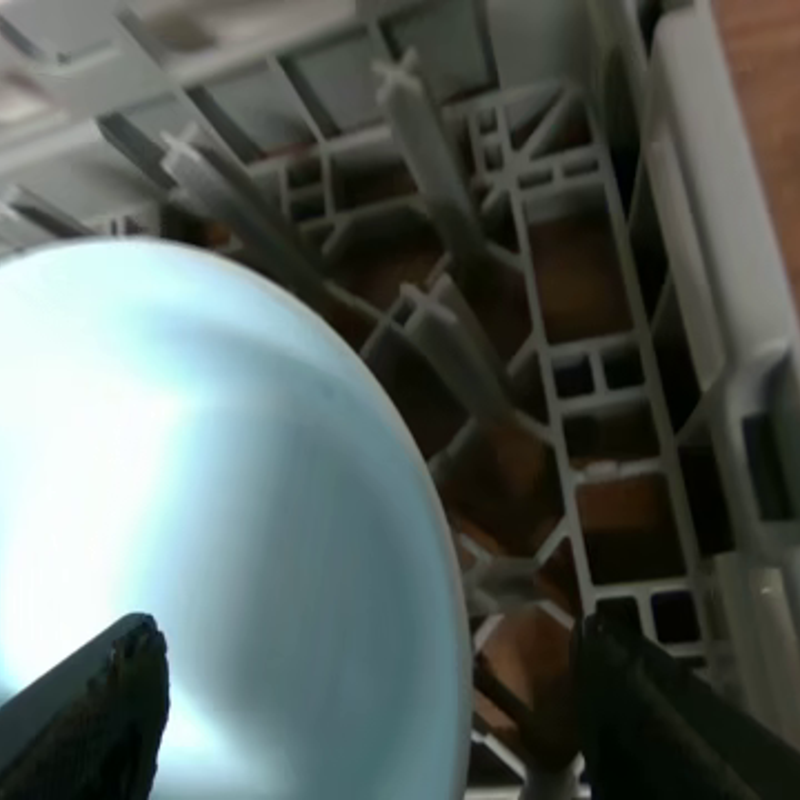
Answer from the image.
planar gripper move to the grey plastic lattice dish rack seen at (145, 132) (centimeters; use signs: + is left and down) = (7, -5)
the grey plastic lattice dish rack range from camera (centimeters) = 24
